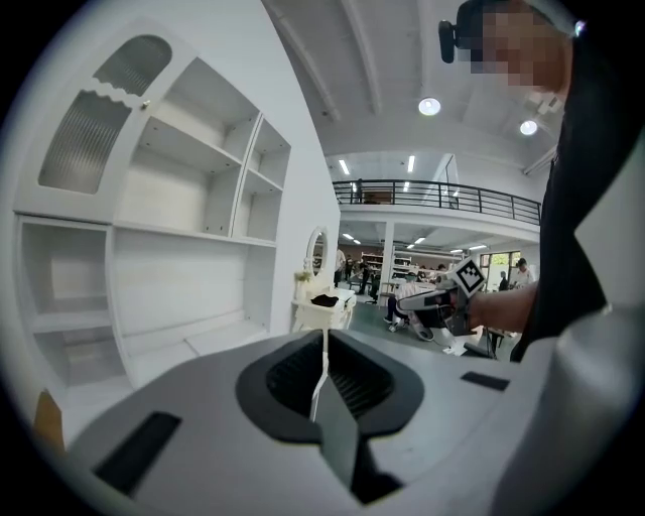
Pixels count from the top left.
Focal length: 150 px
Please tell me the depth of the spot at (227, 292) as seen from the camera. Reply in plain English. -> In this image, the depth of the spot at (227, 292) is roughly 79.3 centimeters.
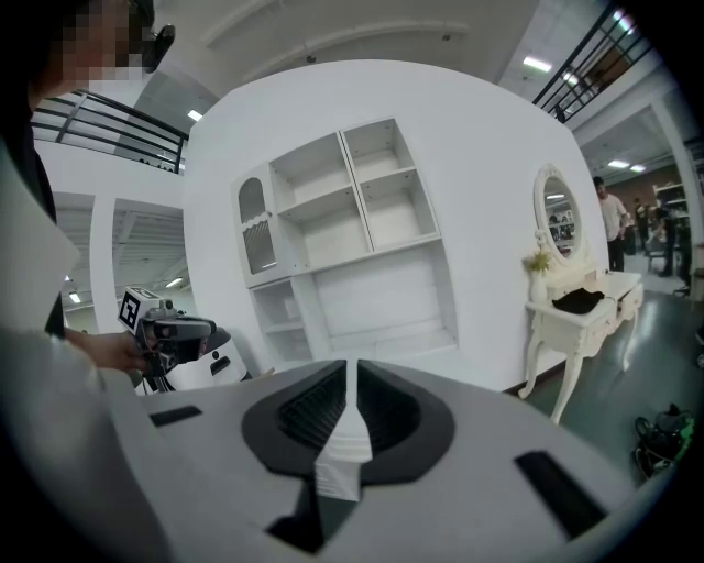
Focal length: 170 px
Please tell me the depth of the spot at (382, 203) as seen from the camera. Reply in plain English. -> In this image, the depth of the spot at (382, 203) is roughly 87.7 centimeters.
